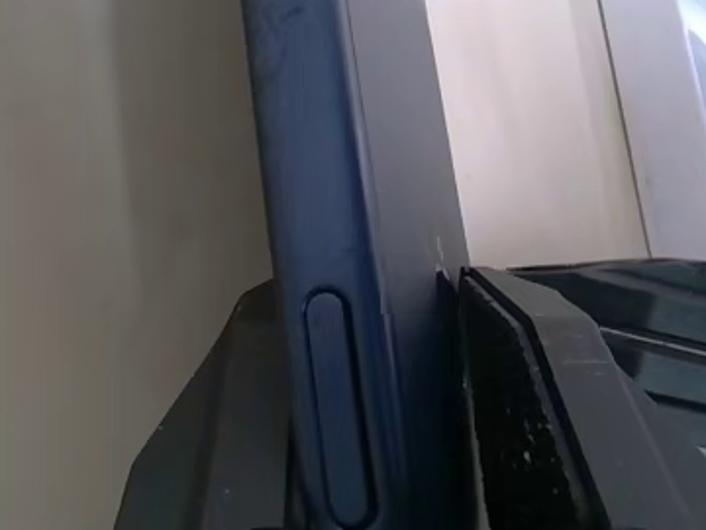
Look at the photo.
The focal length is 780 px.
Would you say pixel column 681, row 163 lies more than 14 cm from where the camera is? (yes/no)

Yes.

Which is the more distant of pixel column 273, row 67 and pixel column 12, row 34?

pixel column 12, row 34

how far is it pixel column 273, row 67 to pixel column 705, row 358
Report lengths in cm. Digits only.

10.3

